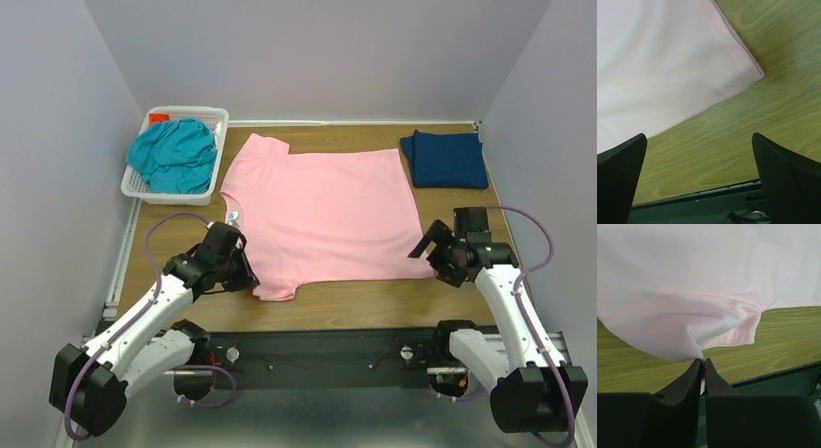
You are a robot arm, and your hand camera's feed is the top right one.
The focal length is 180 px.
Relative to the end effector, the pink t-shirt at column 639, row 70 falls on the left.
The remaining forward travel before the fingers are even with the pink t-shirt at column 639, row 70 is 12 cm.
